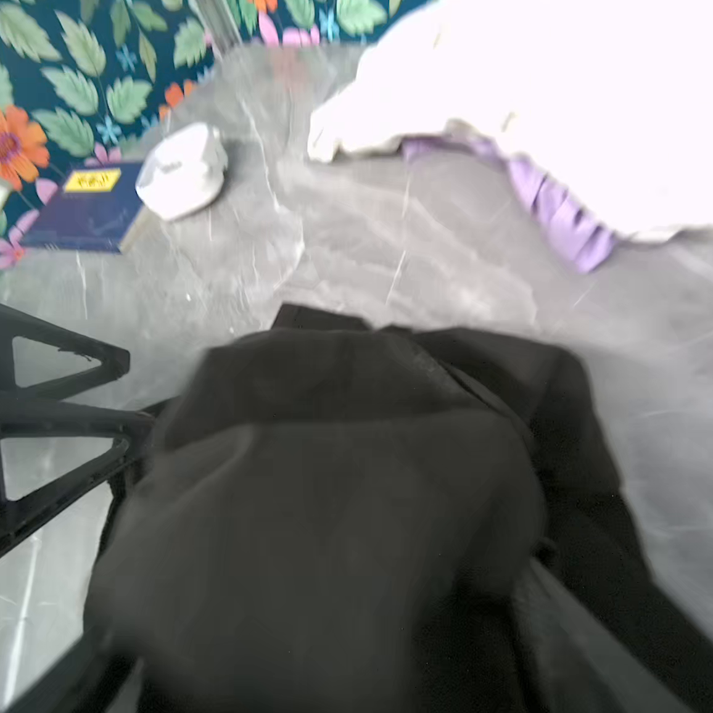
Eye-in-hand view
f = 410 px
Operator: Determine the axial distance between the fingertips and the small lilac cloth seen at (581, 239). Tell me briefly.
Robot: Around 197 mm forward.
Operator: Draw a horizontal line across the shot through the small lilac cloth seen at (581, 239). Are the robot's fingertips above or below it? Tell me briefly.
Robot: In the shot, the robot's fingertips are below the small lilac cloth seen at (581, 239).
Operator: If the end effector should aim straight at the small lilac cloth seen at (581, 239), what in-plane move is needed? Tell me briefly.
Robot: Approximately 156 mm right and 25 mm up.
